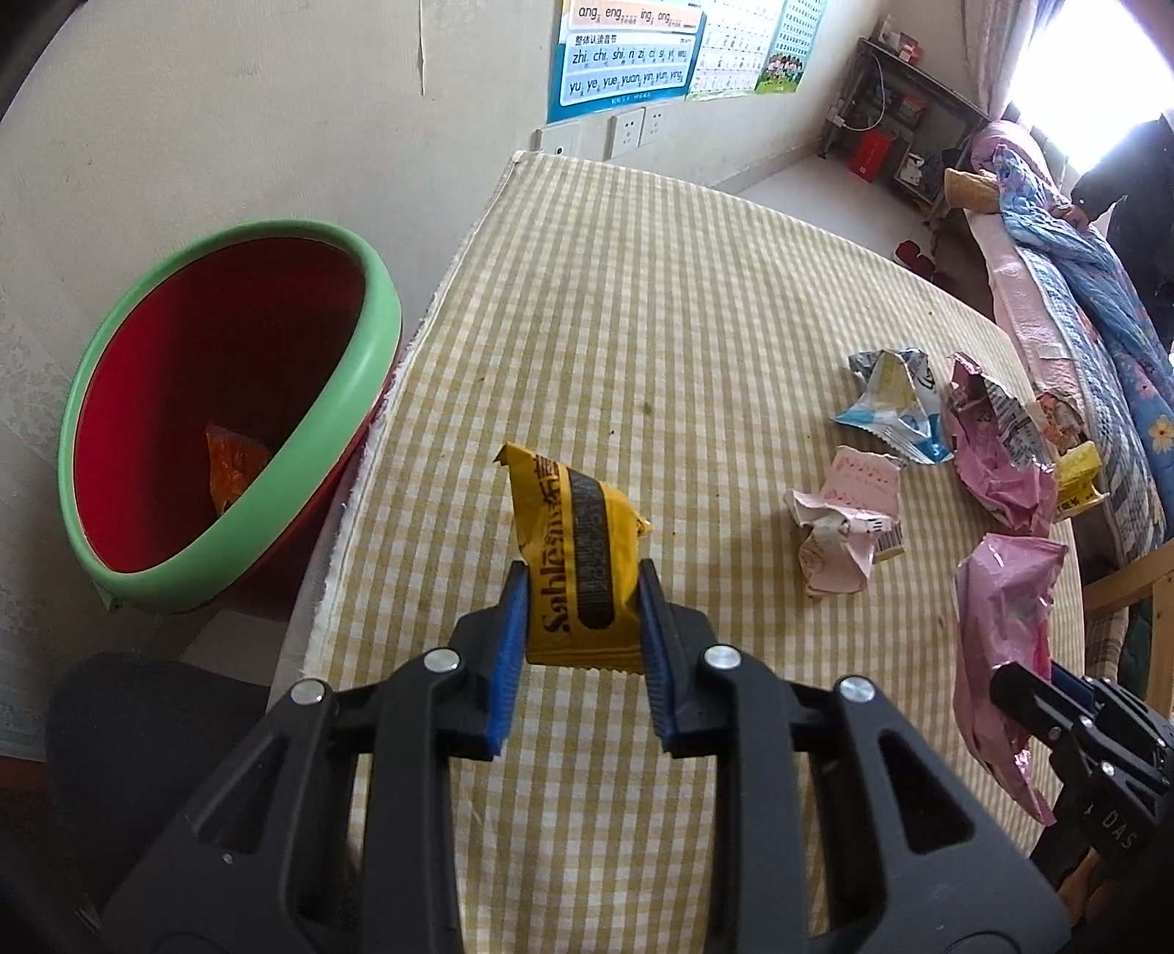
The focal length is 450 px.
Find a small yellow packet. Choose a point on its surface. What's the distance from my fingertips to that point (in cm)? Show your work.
Where the fingertips would meet: at (583, 579), depth ≈ 13.1 cm
Small yellow packet: at (580, 528), depth ≈ 11.4 cm
Forward = object depth - fingertip depth = 11.4 - 13.1 = -1.7 cm
Right of the fingertips ≈ -0.1 cm
Down from the fingertips ≈ -1.8 cm
Straight-line distance = √(forward² + right² + down²) = √((-1.7)² + (-0.1)² + (-1.8)²) = 2.5 cm
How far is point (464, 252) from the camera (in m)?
0.25
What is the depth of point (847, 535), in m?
0.15
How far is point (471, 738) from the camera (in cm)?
6.4
